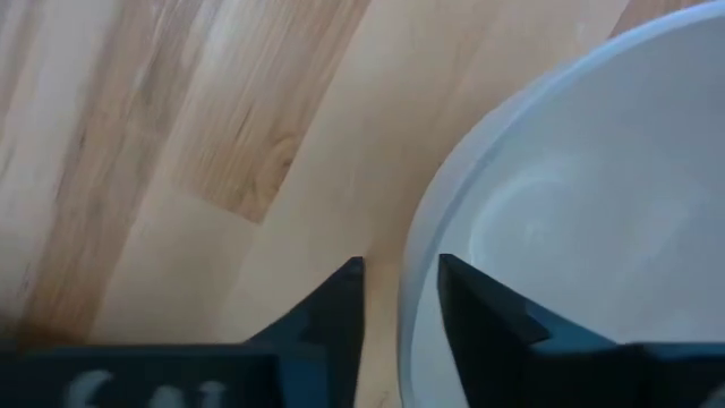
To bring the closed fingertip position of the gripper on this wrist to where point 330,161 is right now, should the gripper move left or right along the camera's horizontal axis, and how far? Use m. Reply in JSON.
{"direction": "left", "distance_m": 0.024}

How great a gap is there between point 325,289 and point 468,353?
1.39 inches

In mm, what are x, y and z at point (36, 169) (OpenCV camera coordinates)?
(-118, -14, 130)

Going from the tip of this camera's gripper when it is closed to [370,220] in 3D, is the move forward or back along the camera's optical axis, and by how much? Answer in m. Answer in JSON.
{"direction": "forward", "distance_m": 0.043}

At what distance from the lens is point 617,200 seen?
0.468 ft

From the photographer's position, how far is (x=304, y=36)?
0.131m

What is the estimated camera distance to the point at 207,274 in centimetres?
14.9

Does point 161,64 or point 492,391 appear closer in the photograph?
point 492,391

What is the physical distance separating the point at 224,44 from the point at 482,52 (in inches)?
3.77

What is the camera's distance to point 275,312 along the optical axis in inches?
6.20

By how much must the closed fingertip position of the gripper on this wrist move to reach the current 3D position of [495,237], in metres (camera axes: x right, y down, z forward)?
(0.041, -0.008, 0.034)

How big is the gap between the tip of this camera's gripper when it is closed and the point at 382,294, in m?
0.056

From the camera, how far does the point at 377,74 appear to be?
13.8cm

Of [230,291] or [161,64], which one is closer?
[161,64]

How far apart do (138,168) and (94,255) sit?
0.040 meters

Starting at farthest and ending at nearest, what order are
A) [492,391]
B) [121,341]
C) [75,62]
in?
1. [121,341]
2. [75,62]
3. [492,391]

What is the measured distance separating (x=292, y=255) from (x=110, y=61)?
3.72 inches

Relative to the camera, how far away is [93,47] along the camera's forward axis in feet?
0.403

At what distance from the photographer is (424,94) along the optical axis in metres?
0.143

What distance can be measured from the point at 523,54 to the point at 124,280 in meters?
0.182

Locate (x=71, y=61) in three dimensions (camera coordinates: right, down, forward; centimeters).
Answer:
(-10.0, -5.0, 12.3)

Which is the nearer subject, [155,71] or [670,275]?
[155,71]

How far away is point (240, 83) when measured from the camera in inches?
5.21

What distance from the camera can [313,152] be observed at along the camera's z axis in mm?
142

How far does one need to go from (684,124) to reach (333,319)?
5.39 inches

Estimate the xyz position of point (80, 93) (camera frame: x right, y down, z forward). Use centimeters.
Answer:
(-9.9, -4.0, 12.6)

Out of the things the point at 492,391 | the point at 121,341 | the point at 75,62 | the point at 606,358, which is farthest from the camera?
the point at 121,341
